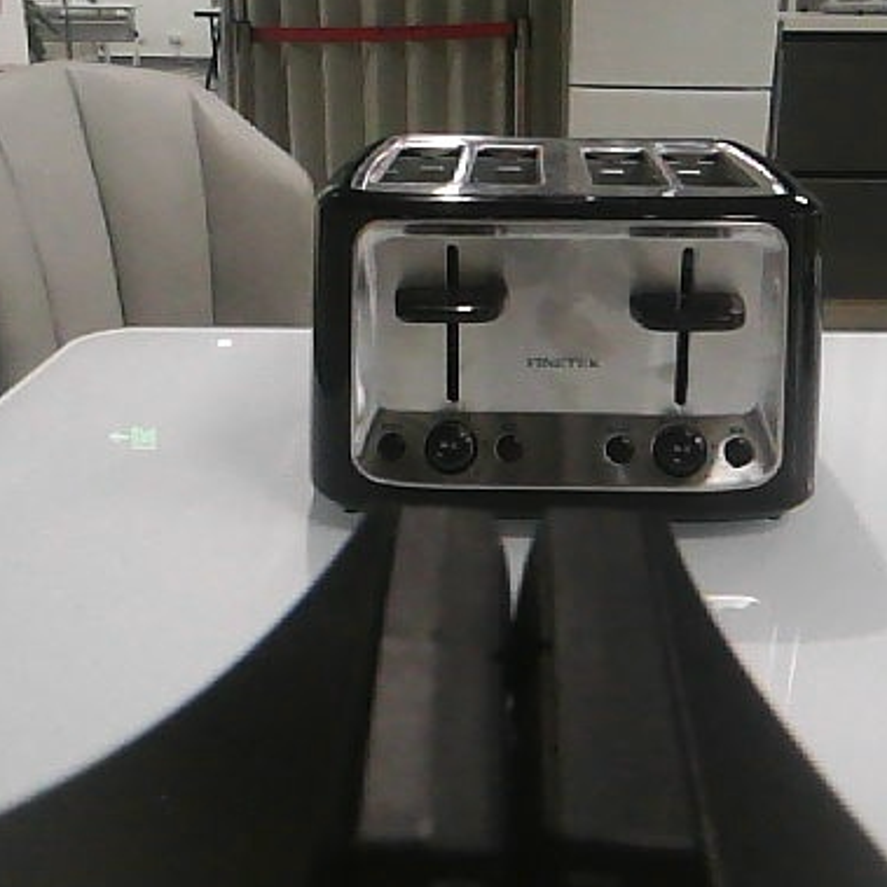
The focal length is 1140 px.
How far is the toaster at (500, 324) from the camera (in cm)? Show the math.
Real size ≈ 25.1 cm
Opposite edges: (315, 322), (820, 330)
Size in the image = sqrt((820 - 315)^2 + (330 - 322)^2) = 505 px
Depth = focal length * real size / size in the image = 1140 * 25.1 / 505 = 56.7 cm
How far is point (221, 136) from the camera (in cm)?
160.5
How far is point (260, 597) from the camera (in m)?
0.529
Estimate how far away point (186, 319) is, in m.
1.601
